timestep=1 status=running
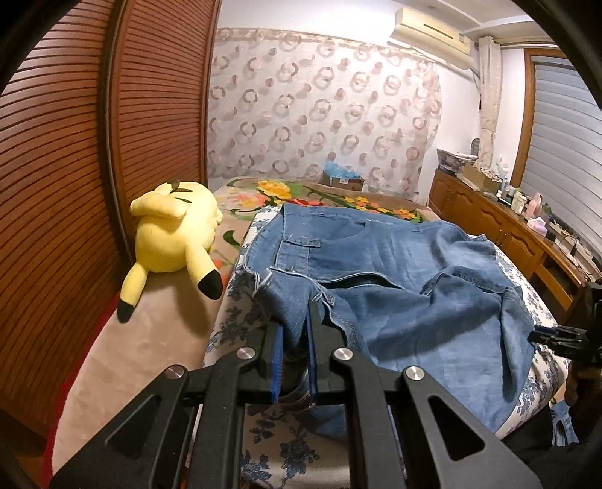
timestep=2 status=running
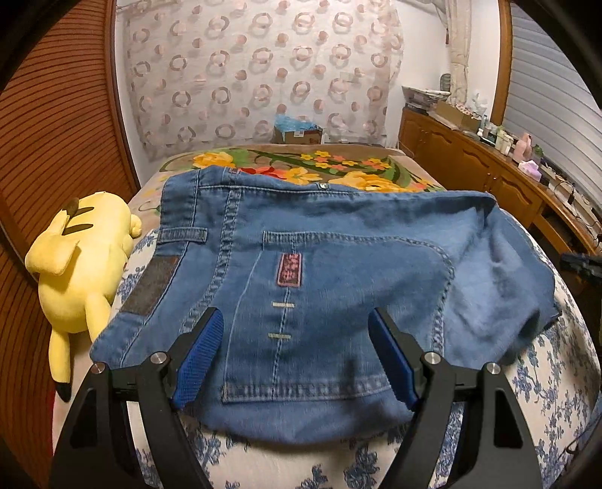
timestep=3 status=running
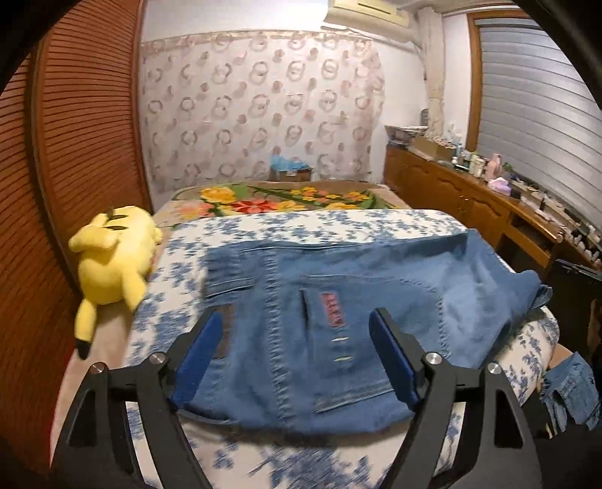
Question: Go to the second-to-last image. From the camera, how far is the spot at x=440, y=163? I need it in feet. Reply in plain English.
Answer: 5 feet or so.

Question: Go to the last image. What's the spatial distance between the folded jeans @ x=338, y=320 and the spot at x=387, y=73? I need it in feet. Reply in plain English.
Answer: It's about 8 feet.

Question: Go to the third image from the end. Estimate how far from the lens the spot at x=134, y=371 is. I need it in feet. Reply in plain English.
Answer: It's about 1 foot away.

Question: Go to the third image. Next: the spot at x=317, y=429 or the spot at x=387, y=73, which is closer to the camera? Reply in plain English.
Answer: Looks like the spot at x=317, y=429.

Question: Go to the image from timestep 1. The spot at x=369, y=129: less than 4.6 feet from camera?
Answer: No.

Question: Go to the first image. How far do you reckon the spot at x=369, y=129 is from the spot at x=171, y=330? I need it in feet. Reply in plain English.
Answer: The distance is about 7 feet.

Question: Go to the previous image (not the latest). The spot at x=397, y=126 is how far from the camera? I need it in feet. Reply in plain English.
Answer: About 6 feet from the camera.

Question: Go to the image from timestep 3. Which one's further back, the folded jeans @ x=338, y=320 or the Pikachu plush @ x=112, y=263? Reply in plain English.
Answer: The Pikachu plush is the more distant one.

